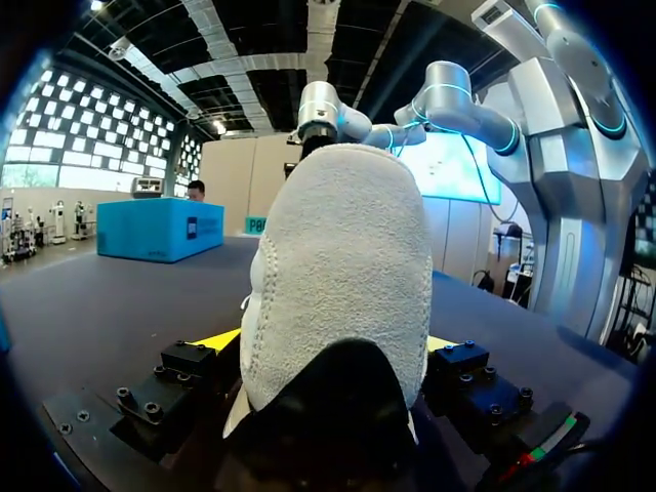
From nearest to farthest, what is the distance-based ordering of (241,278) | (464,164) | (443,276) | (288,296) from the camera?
(288,296), (241,278), (443,276), (464,164)

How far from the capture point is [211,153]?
224.7 centimetres

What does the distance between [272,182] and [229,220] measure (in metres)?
0.674

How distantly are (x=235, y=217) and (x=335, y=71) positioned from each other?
4197 mm

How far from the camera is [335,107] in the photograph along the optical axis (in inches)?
17.45

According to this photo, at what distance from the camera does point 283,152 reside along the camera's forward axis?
7.321ft

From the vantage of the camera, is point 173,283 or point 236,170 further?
point 236,170

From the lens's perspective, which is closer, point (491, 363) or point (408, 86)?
point (491, 363)

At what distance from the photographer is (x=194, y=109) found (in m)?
4.299

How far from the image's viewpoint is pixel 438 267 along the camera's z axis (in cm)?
236.1

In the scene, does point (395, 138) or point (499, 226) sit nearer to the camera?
point (395, 138)

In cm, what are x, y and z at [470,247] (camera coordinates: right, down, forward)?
(182.8, -4.3, 230.7)

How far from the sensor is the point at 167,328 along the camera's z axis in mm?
153

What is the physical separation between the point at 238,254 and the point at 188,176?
607.1 cm

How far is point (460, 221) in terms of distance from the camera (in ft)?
7.437

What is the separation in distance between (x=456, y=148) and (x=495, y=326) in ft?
6.539

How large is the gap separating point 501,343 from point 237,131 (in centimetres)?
719.0

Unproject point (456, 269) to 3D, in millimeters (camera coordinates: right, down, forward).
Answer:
(1632, 227, 2366)

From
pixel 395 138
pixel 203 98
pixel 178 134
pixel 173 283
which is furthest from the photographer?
pixel 178 134

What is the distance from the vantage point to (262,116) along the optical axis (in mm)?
5040

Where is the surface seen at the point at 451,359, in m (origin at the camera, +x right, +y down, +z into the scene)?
(0.048, 0.041, 0.065)

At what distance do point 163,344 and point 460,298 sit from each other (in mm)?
399

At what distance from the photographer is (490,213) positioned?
2.368m
